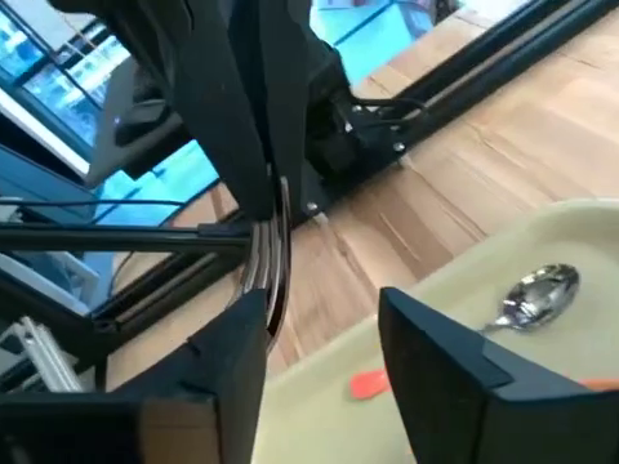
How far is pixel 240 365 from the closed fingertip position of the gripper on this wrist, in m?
0.044

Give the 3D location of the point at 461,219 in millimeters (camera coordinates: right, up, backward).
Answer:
(131, 11, -368)

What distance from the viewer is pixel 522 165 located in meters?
0.371

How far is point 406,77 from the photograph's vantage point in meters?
0.532

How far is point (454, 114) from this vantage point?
1.459 ft

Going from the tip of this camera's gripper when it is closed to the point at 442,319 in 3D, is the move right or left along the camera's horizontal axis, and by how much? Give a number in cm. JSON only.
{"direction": "right", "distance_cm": 2.2}

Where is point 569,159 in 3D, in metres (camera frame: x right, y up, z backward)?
(0.214, 0.060, -0.353)

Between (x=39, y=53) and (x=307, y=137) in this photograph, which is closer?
(x=307, y=137)

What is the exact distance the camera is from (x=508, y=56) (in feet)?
1.450

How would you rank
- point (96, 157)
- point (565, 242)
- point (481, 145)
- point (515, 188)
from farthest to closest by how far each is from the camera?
point (96, 157) → point (481, 145) → point (515, 188) → point (565, 242)

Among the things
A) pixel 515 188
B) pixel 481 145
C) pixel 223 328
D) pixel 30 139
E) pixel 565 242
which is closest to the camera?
pixel 223 328

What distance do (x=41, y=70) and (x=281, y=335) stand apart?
3074 mm

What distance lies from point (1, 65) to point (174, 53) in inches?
133.21

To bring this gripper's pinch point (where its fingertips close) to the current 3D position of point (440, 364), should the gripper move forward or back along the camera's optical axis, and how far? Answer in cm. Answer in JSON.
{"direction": "back", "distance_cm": 3.6}

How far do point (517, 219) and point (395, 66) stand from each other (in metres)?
0.314

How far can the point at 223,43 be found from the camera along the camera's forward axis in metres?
0.086

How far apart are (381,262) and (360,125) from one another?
15.2 cm

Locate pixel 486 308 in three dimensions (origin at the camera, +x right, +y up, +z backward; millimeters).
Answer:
(128, -56, -308)

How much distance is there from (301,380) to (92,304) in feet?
1.013

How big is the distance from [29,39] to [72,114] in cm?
53.7

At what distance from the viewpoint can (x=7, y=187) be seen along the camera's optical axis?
8.001 ft

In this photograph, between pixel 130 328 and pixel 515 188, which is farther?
pixel 130 328

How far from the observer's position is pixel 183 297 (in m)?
0.476

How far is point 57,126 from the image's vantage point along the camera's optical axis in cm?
293.6

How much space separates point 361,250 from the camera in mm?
401

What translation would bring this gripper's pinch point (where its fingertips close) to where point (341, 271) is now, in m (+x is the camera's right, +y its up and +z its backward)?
(0.024, -0.018, -0.288)

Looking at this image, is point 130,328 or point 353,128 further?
point 130,328
